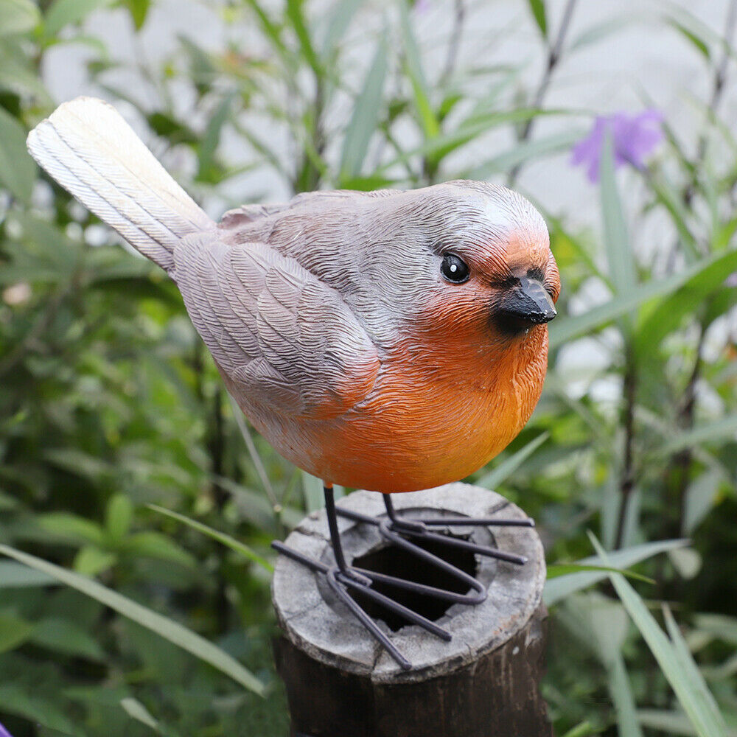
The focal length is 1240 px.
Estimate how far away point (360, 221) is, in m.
0.377
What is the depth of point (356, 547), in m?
0.438
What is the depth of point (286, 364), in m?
0.370
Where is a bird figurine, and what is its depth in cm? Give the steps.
Pixel: (342, 314)
Opposite edges: (32, 133), (528, 416)
Size in the image = √((528 - 32)² + (416 - 133)²) = 571 px
Physical size ≈ 17.0 cm
Distance from the camera = focal length · physical size / size in the image = 1240 · 17.0 / 571 = 36.9 cm
